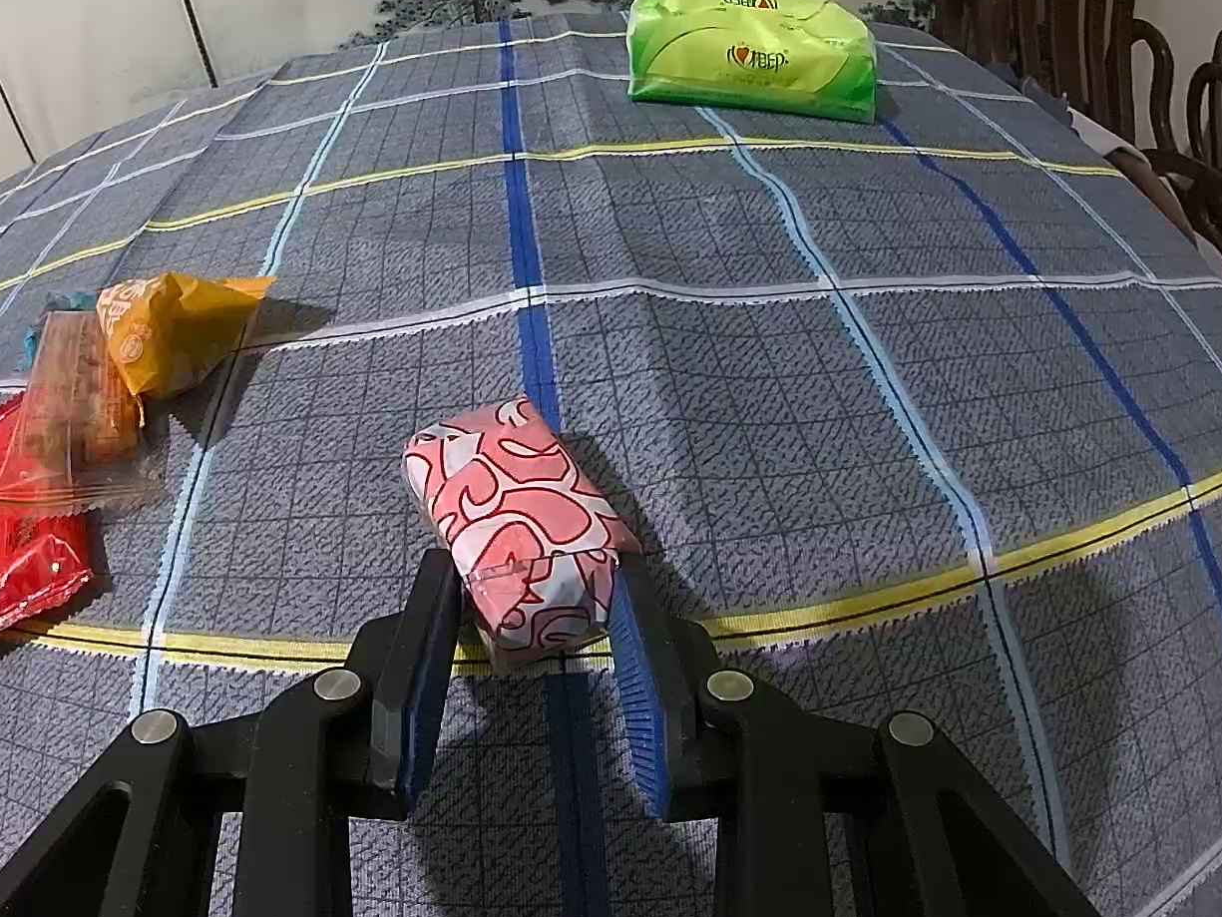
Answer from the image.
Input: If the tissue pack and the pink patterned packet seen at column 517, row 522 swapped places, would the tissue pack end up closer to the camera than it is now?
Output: Yes.
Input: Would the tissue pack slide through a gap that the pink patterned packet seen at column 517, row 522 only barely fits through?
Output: No.
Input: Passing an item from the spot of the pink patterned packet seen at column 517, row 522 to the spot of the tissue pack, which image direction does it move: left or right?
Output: Right.
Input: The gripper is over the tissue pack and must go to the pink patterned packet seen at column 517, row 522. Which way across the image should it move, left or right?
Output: Left.
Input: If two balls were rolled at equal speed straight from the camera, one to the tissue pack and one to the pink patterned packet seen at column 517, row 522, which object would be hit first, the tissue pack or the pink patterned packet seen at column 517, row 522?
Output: The pink patterned packet.
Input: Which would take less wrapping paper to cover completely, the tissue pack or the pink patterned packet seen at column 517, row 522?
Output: The pink patterned packet.
